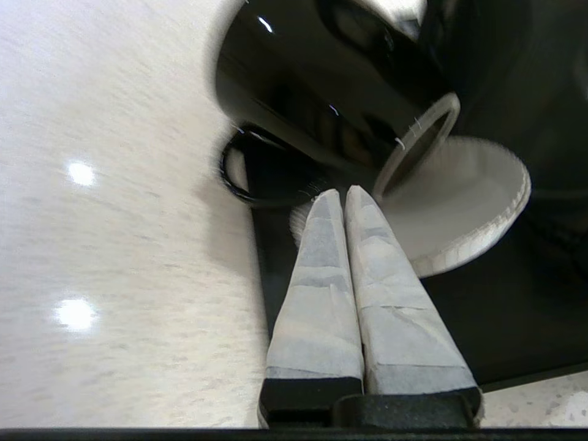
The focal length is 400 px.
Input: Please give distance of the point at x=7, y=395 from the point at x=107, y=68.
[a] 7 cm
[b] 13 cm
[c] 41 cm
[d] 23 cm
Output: d
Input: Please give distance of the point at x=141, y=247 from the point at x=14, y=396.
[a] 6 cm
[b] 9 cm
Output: b
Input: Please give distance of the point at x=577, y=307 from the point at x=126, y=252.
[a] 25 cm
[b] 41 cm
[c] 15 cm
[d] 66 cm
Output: a
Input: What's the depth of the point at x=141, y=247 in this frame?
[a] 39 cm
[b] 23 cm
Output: b
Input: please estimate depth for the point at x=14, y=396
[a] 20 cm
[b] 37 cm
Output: a
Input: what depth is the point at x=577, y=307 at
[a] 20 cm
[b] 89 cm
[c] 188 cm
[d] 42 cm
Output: a
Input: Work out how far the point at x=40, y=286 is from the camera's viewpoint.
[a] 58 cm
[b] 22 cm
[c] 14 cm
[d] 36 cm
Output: b
